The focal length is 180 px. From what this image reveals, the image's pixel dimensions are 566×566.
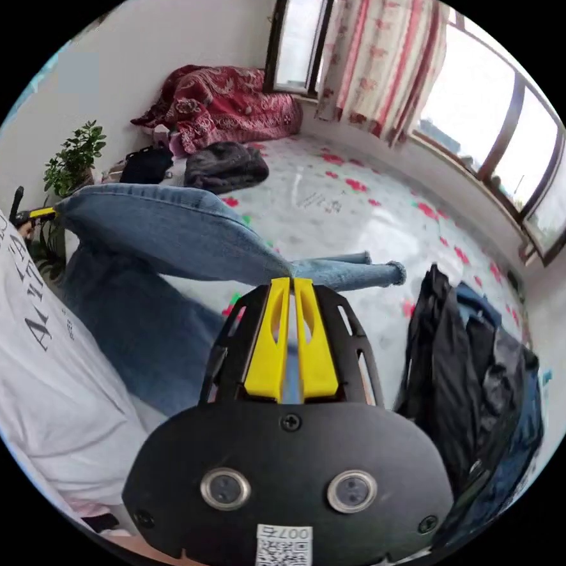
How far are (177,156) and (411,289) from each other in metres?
1.718

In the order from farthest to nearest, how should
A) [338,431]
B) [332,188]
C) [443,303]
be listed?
[332,188] > [443,303] > [338,431]

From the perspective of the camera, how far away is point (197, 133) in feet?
3.206

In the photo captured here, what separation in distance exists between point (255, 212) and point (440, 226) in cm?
137.2

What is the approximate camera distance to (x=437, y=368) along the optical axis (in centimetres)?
35.5

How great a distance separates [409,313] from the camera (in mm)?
572

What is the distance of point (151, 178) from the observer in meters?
0.817

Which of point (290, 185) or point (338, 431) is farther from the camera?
point (290, 185)

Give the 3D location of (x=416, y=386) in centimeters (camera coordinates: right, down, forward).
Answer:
(38.0, 29.6, 37.6)

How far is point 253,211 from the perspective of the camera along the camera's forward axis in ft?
2.520

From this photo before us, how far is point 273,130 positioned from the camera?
1.402 metres

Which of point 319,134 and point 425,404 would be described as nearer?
point 425,404

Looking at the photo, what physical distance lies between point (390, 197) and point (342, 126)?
3.411 ft

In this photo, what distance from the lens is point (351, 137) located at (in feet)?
4.662

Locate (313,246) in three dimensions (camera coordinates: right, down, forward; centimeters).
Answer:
(12.1, -14.1, 68.8)

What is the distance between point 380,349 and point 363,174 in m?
1.355

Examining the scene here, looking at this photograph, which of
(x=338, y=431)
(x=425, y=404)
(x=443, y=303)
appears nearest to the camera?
(x=338, y=431)

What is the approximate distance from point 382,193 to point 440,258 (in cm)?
61.7

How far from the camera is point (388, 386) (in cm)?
42.5

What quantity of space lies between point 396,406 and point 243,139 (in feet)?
6.519

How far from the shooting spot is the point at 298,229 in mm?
734

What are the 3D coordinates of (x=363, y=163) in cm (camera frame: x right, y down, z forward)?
(76.7, -114.1, 138.9)

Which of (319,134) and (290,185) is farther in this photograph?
(319,134)
